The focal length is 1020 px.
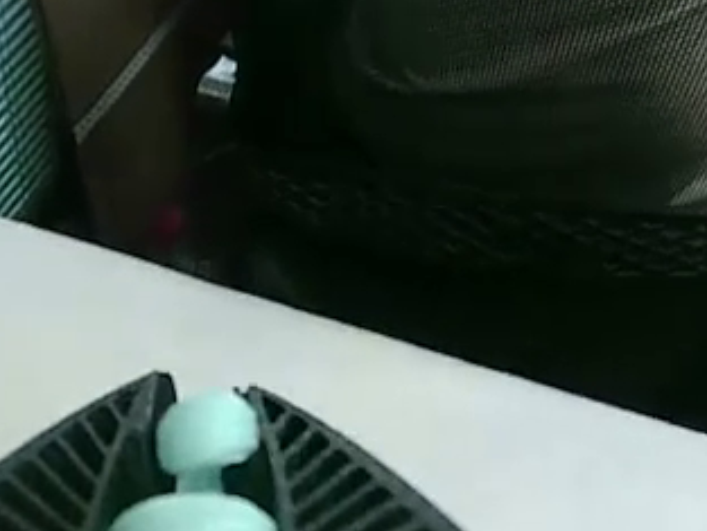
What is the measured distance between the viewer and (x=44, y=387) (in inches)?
16.66

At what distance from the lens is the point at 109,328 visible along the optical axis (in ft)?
1.464

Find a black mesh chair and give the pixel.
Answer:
(583, 132)

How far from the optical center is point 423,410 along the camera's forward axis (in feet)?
1.445

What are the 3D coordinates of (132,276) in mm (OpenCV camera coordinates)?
(-103, 5, 466)

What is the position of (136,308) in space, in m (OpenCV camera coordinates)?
(-0.098, 0.020, 0.455)

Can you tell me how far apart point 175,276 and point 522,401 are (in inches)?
6.50

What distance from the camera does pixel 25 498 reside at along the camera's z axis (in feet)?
0.345

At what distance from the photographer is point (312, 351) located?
0.452m

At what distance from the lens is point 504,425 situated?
1.445 ft

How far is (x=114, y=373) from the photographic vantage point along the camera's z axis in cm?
43.2

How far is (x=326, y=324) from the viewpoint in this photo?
0.464 meters
